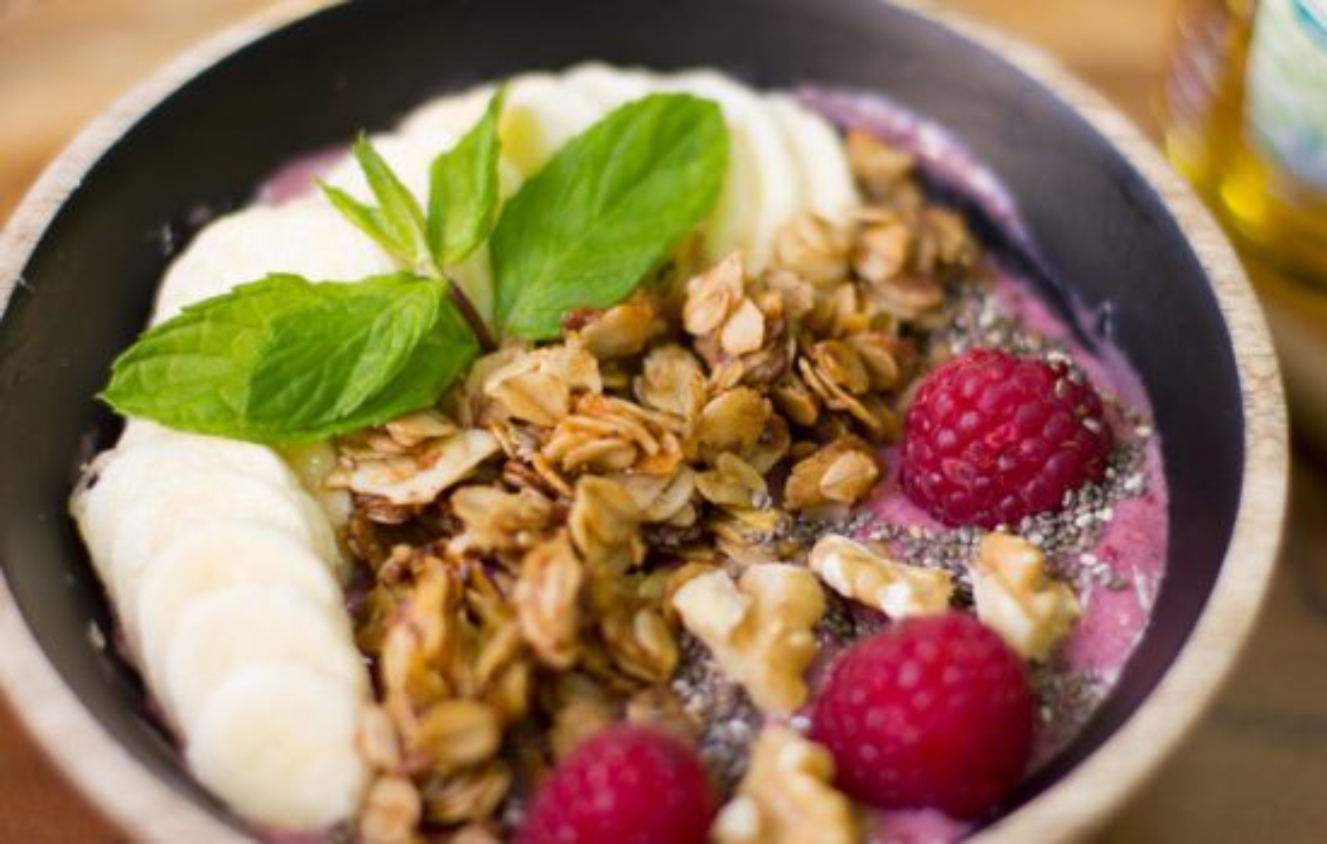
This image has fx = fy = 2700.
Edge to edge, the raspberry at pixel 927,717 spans 20 mm.
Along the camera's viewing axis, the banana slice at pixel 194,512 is 258 mm out.
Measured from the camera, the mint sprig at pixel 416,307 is 267 mm away.
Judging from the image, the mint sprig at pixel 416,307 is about 67 mm long.
